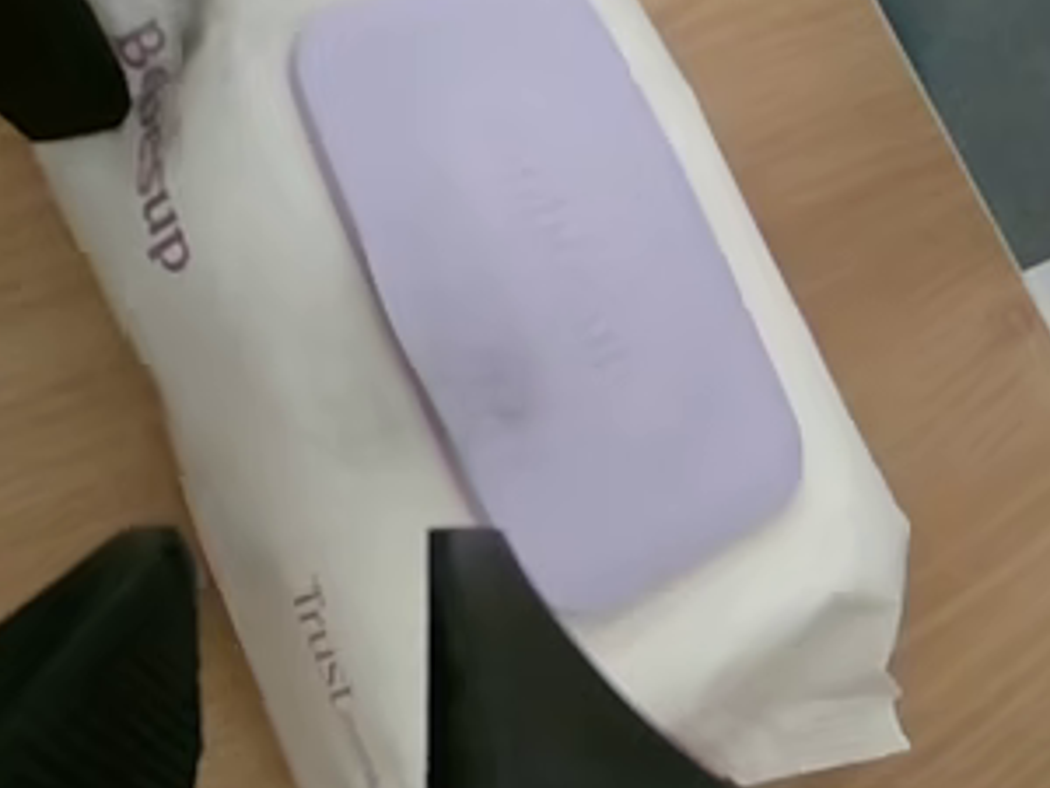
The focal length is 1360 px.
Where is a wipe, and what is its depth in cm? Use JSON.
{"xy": [372, 390], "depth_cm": 22.0}
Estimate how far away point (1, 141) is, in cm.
28.8
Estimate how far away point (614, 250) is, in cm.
23.7
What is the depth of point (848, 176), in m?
0.370
